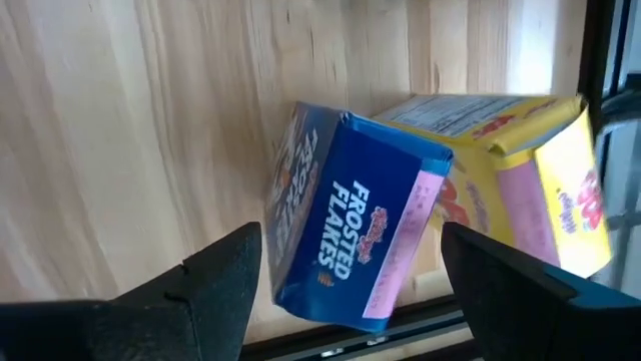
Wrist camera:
- Compared with the right side of the image, does the left side show less or more of the yellow box seen at (521, 181)?
(A) more
(B) less
- B
- Were the yellow box seen at (521, 181) exchanged with an item placed at the very middle of the picture, in which direction, right or left, would the yellow box seen at (521, 181) be carried?
(A) right
(B) left
- B
